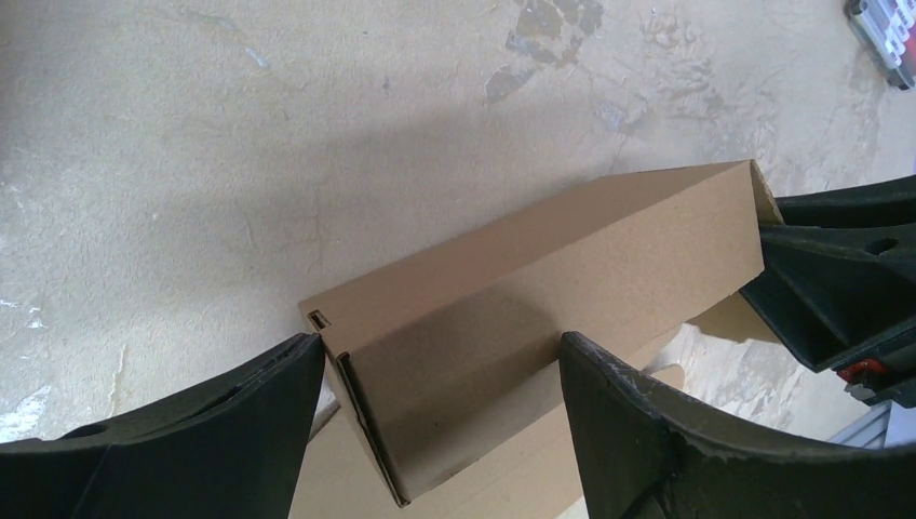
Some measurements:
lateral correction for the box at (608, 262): Right.
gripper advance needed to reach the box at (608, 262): 27 millimeters.
